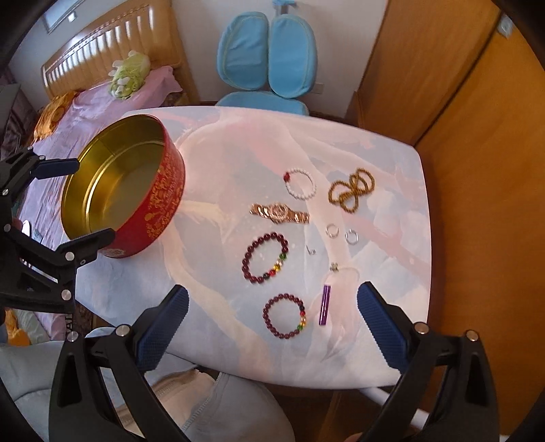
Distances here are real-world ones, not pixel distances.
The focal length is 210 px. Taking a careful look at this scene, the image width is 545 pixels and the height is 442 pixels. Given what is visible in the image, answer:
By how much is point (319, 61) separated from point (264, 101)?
1.508 ft

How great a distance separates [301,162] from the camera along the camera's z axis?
1.157 ft

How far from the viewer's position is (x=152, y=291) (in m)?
0.27

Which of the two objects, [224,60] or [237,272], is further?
[224,60]

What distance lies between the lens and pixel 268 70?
725mm

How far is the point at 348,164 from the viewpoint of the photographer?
1.165ft

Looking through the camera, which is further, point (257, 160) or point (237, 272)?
point (257, 160)

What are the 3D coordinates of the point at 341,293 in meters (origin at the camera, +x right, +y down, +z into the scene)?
(0.097, 0.099, 0.283)

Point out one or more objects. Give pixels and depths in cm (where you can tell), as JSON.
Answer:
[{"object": "table", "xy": [218, 340], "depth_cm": 25.6}, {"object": "white bead bracelet", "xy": [301, 181]}, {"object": "gold watch", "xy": [280, 212], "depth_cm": 31.7}, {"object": "round red tin", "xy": [150, 203], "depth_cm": 24.7}, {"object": "looped brown bead string", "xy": [353, 188]}, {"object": "purple tube", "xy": [325, 305], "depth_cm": 27.4}]

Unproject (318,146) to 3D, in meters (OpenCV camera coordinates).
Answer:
(0.083, -0.150, 0.366)

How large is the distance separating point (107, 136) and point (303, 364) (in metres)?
0.56

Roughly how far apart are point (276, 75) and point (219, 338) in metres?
0.94

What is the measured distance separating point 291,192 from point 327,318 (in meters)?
0.20

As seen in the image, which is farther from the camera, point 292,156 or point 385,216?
point 292,156

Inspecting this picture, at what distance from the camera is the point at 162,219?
0.948ft

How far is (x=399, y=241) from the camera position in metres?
0.31

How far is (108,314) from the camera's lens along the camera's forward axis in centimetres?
25.2

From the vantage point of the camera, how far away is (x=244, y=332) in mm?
262
